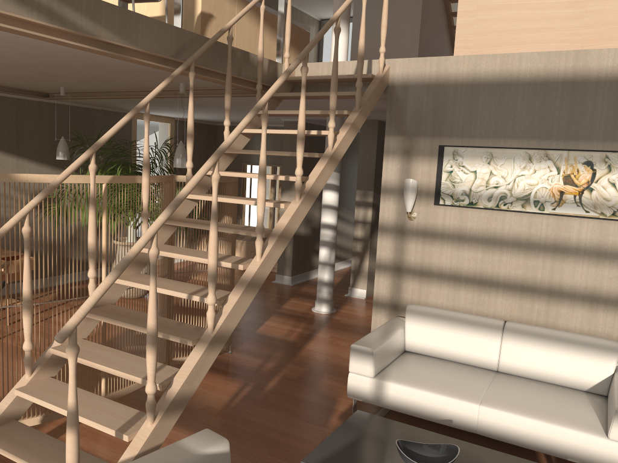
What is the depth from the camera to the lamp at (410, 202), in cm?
445.0
